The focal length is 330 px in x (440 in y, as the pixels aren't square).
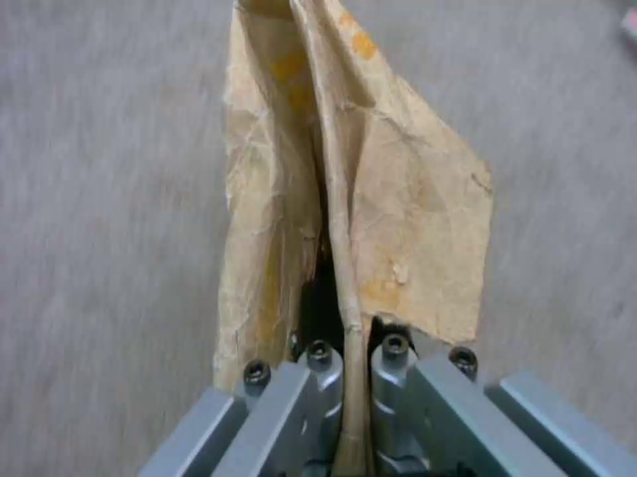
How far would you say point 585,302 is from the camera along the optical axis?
0.206 metres

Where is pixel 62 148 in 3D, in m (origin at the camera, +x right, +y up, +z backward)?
(-0.149, 0.038, -0.190)

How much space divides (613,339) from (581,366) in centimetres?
3.1

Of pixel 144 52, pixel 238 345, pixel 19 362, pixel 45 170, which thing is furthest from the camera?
pixel 144 52

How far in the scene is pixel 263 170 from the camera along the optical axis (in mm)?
130

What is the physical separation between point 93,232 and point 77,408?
0.068 m

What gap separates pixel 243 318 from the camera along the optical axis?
0.119m

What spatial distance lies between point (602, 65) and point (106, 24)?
1.402 feet

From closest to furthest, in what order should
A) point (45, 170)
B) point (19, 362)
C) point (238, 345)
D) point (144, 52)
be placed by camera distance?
point (238, 345) → point (19, 362) → point (45, 170) → point (144, 52)

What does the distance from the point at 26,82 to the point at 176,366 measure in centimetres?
17.1

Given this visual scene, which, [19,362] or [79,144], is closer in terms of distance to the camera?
[19,362]

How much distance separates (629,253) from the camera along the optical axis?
227mm

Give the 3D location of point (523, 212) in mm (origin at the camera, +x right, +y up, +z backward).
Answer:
(143, 12, -226)

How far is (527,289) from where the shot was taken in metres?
0.203

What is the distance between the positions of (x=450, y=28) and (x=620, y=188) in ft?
0.545

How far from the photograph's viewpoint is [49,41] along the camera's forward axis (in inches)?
8.59

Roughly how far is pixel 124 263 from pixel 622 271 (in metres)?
0.312

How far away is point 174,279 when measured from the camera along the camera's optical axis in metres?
0.172

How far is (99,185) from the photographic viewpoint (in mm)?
185

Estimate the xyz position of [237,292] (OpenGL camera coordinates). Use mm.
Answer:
(-30, -16, -121)

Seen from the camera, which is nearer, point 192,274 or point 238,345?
point 238,345

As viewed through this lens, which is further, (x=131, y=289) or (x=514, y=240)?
(x=514, y=240)

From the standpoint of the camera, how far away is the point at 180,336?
0.162 metres
